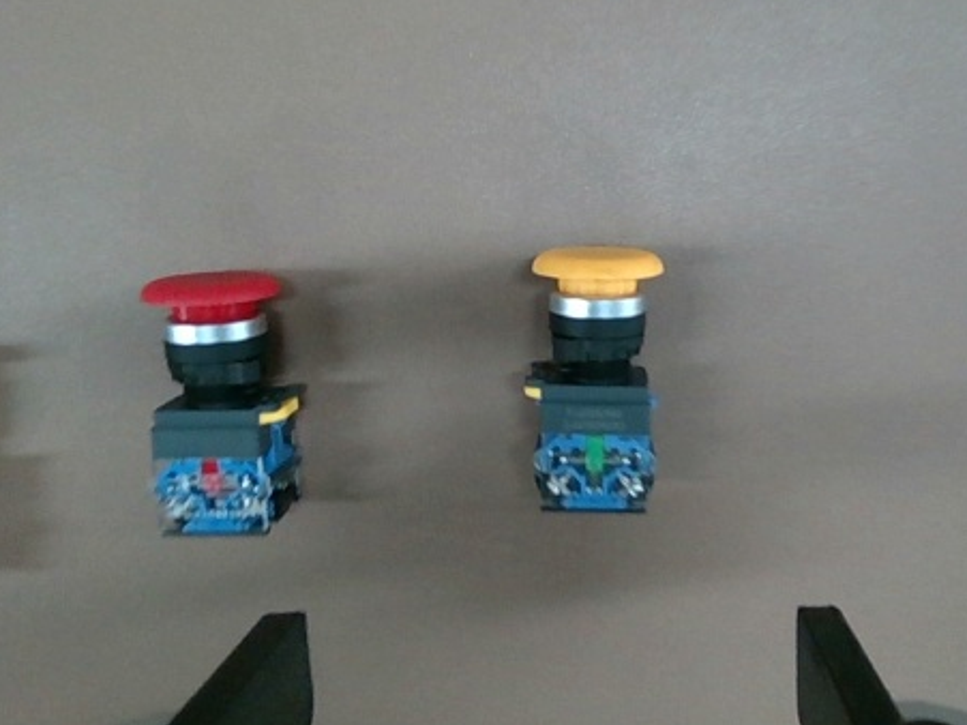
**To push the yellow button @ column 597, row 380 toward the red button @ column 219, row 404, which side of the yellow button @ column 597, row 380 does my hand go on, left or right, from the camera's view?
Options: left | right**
right

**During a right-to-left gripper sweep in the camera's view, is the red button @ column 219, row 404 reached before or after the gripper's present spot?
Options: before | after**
after

